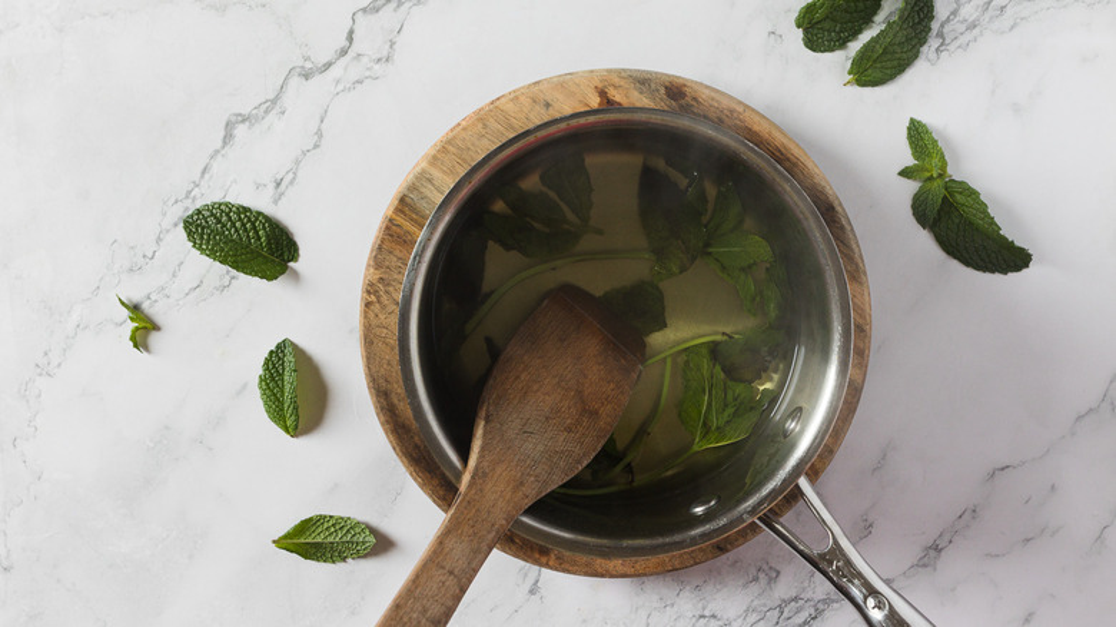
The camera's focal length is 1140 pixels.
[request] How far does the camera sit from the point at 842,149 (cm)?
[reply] 52.1
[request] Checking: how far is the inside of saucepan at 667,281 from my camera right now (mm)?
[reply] 453
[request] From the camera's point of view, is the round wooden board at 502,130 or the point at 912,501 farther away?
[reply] point at 912,501
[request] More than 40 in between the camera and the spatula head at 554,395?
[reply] no
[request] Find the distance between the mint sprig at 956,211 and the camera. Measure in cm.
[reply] 51.9
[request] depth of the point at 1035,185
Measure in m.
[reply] 0.527
